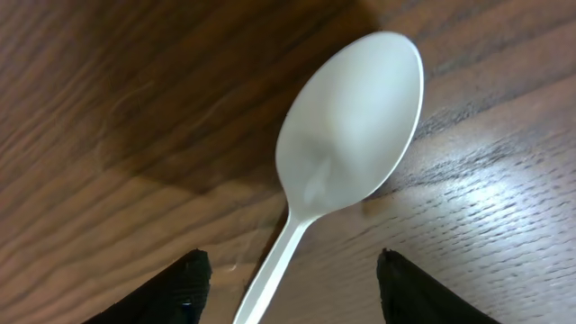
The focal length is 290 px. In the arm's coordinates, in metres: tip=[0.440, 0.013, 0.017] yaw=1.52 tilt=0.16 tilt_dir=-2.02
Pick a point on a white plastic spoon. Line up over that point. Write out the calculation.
White plastic spoon: at (346, 134)
Spot straight below the gripper: (295, 227)
Gap right in the image ≈ 0.017 m
Gap up in the image ≈ 0.041 m
Image right, in the arm's axes = (cos(yaw), sin(yaw)) = (cos(1.52), sin(1.52)) = (0.051, 0.999)
Image up, in the arm's axes = (-sin(yaw), cos(yaw)) = (-0.999, 0.051)
Move = gap right × image right + gap up × image up = 0.017 × (0.051, 0.999) + 0.041 × (-0.999, 0.051) = (-0.040, 0.019) m
Target = tip + move = (0.440, 0.013) + (-0.040, 0.019) = (0.400, 0.032) m
Length of the move = √((-0.040)² + 0.019²) = 0.044 m
Lined up already (within 0.02 m)? 0.044 ≥ 0.02, so no
